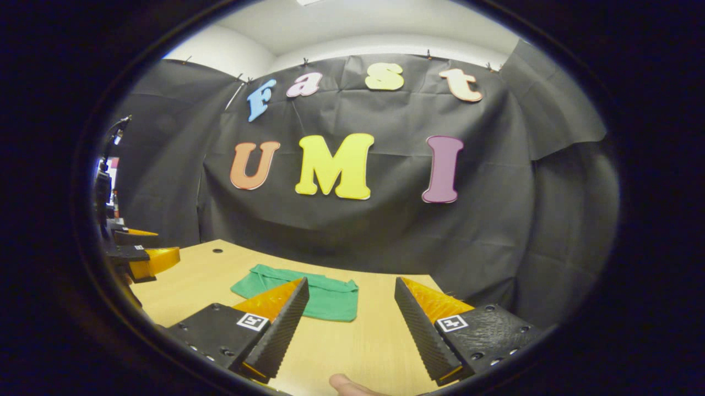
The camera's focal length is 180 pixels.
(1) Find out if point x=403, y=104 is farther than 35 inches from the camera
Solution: No
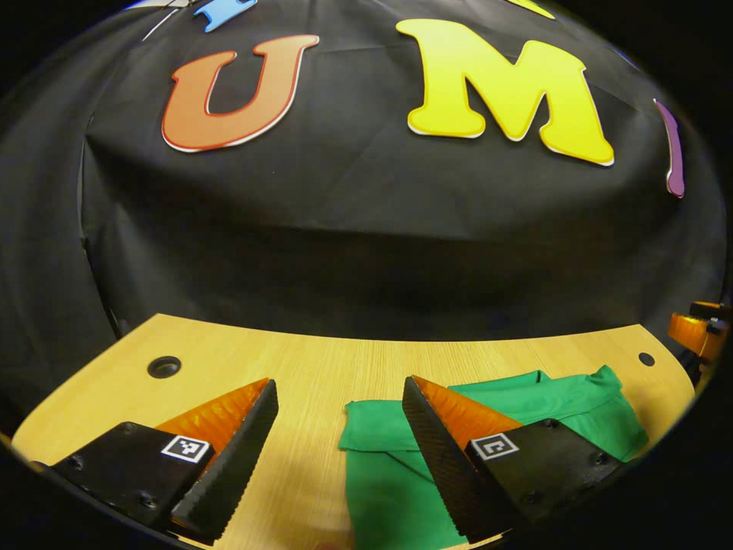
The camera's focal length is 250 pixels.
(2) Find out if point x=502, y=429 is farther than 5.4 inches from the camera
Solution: No
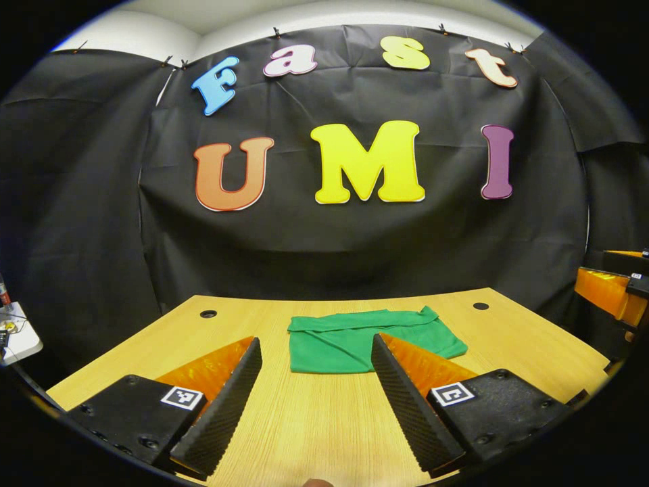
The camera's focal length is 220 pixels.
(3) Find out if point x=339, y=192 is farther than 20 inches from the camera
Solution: Yes
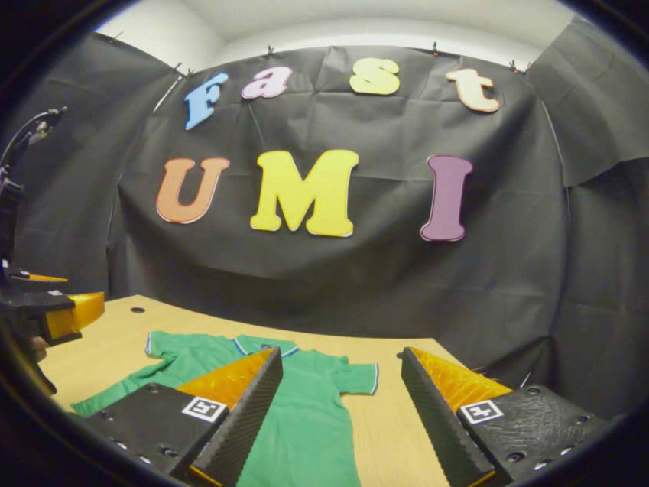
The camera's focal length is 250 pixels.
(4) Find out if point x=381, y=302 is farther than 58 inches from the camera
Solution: No
